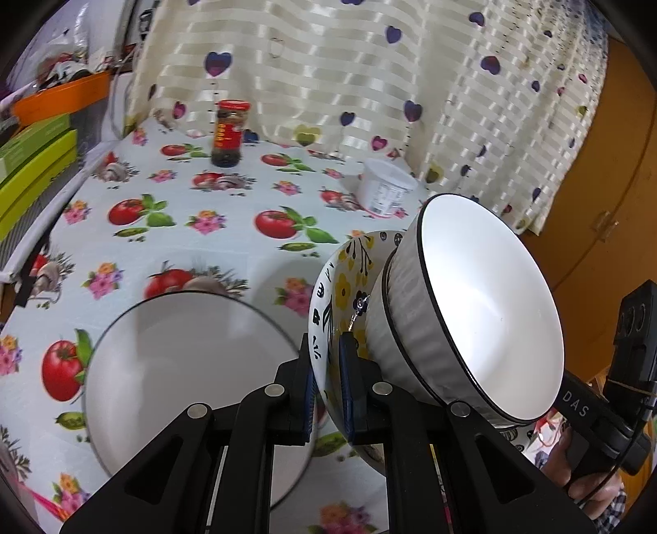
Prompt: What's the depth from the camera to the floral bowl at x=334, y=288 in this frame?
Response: 13.3 centimetres

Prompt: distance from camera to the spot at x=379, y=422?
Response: 6.6 centimetres

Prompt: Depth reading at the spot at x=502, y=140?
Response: 64.2 centimetres

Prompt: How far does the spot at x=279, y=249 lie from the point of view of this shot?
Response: 34.1 centimetres

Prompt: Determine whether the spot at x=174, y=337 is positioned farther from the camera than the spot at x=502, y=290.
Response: yes

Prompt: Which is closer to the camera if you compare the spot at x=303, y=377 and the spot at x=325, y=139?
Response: the spot at x=303, y=377

